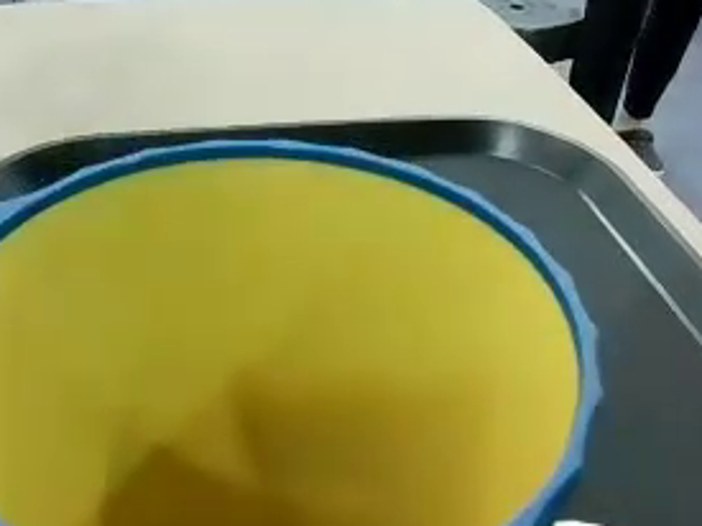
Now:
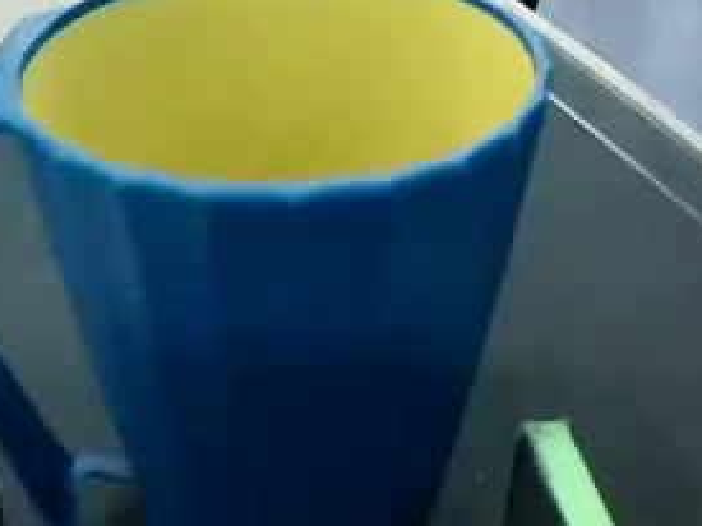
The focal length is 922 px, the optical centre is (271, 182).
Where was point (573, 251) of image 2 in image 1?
[641, 475]
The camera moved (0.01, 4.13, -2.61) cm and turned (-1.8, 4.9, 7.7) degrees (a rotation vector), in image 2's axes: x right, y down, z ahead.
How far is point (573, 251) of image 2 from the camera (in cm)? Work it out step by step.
Match in image 1: (641, 475)
Lens distortion: too large to triangulate
Depth: about 27.8 cm
